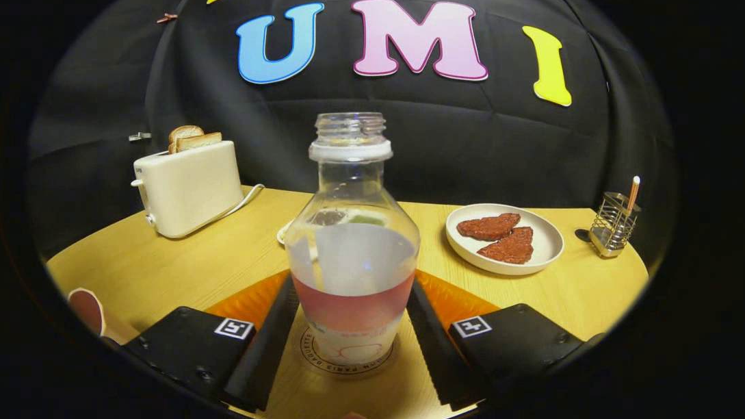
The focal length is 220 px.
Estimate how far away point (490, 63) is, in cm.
42.7
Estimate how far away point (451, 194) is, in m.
0.566
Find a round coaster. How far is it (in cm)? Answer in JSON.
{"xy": [308, 347], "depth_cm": 12.1}
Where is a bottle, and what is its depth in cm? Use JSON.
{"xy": [353, 233], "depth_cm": 8.6}
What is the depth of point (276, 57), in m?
0.554
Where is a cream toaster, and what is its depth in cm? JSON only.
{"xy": [186, 181], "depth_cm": 33.6}
